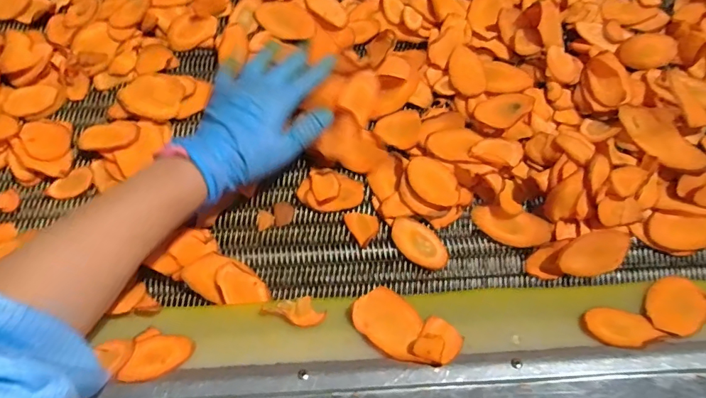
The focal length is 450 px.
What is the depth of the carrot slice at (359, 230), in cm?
42.5
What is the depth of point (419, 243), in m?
0.415
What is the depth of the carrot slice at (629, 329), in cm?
36.0
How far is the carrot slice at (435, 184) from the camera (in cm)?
42.5
